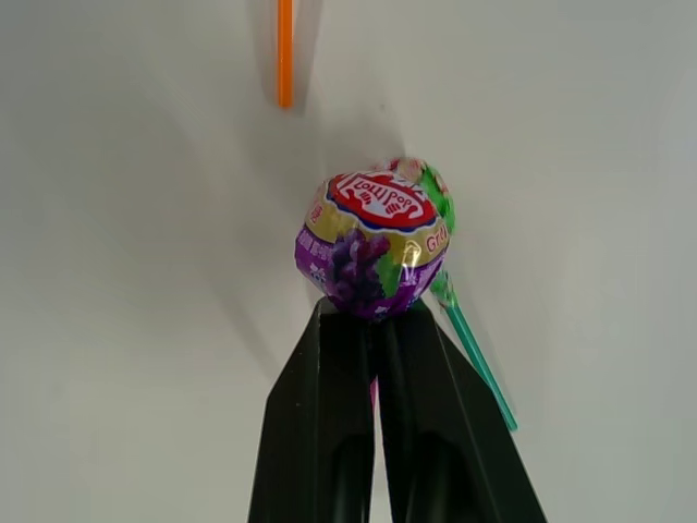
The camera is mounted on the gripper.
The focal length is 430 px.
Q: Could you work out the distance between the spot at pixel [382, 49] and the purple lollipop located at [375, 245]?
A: Approximately 7 centimetres
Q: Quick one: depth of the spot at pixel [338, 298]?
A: Approximately 8 centimetres
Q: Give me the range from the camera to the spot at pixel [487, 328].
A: Approximately 13 centimetres
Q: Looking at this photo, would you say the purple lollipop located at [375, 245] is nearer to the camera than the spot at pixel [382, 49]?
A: Yes
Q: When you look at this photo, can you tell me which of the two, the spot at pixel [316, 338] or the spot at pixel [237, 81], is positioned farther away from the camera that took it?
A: The spot at pixel [237, 81]
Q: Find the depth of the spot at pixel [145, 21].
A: Approximately 11 centimetres
